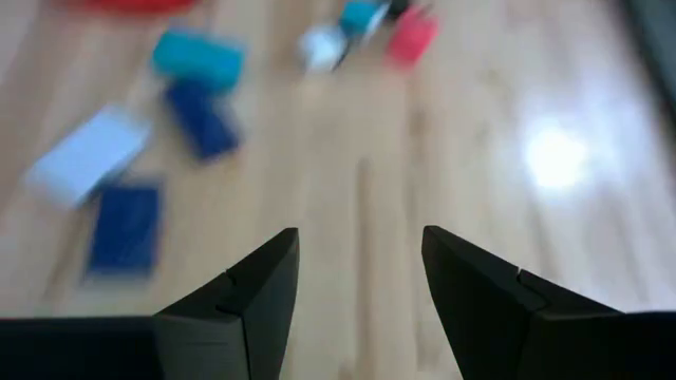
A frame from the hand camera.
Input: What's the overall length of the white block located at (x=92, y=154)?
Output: 0.074 m
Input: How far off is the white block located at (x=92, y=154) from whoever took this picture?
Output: 0.216 m
